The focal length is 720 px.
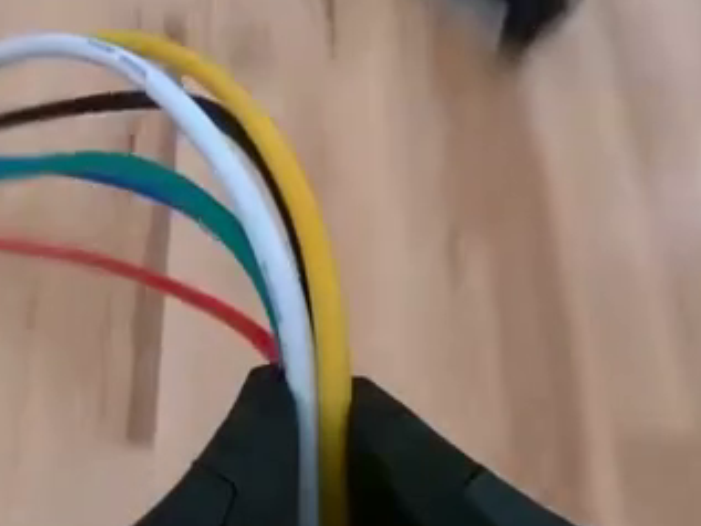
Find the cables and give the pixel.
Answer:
(244, 182)

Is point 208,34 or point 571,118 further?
point 571,118

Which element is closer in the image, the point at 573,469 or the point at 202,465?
the point at 202,465

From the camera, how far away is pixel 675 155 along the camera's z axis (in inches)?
15.14

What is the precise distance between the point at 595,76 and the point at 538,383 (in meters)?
0.184

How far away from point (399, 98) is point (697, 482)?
20.3 cm

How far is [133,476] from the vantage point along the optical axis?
0.223 m

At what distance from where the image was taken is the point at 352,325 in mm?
276

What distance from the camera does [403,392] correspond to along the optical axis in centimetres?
27.1

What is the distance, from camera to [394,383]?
27.1 cm

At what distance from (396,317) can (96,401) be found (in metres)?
0.119

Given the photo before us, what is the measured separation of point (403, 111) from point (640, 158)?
12.5 cm

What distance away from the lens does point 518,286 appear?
312 mm

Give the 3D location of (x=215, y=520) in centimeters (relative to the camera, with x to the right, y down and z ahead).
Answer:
(-1.2, 2.3, 6.2)

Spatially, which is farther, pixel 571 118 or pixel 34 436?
pixel 571 118

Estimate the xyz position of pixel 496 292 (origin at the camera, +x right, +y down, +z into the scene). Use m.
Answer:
(0.059, 0.013, 0.306)

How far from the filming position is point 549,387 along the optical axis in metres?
0.293

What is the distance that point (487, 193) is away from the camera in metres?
0.330
